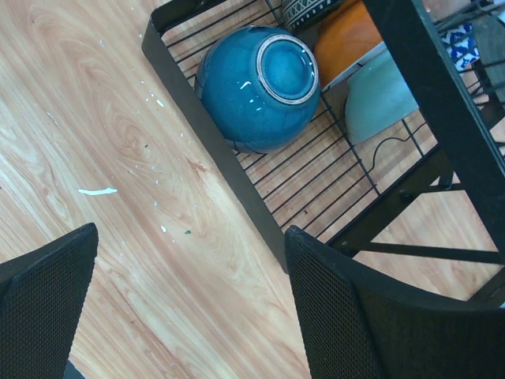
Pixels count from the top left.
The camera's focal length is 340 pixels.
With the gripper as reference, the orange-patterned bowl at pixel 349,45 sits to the right.
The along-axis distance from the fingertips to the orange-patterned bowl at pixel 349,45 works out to 21.9 centimeters.
